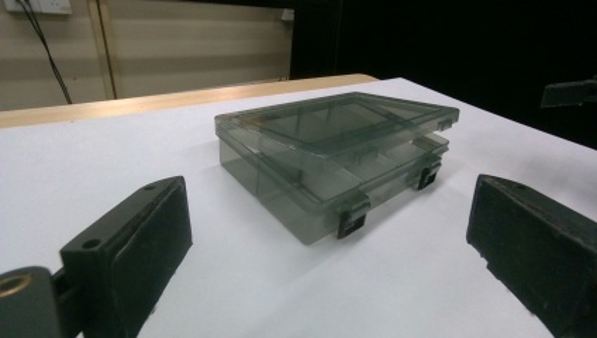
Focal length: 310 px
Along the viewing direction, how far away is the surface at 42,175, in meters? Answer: 0.241 m
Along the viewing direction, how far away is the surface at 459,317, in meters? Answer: 0.189 m
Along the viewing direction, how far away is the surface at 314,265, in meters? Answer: 0.206 m
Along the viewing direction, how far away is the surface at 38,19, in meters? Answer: 1.060 m
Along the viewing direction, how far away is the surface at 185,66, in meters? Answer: 1.520 m
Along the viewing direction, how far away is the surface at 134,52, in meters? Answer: 1.329 m
